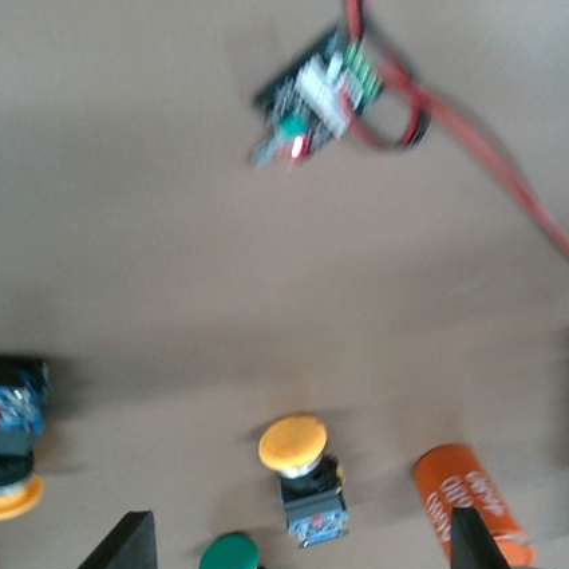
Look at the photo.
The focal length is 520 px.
Hey, how wide's the small circuit board seen at column 309, row 105? Use centimeters.
I'd say 3.6 centimetres.
If you stretched a string from the orange cylinder seen at column 451, row 479 straight to the green button seen at column 229, row 561, how long would it be? Use centimeters.
I'd say 14.7 centimetres.
Of the green button seen at column 229, row 561 and the small circuit board seen at column 309, row 105, which is a longer way from the camera?
My answer is the green button.
How big is the small circuit board seen at column 309, row 105 along its longest side? Use centimeters.
6.6 centimetres, roughly.
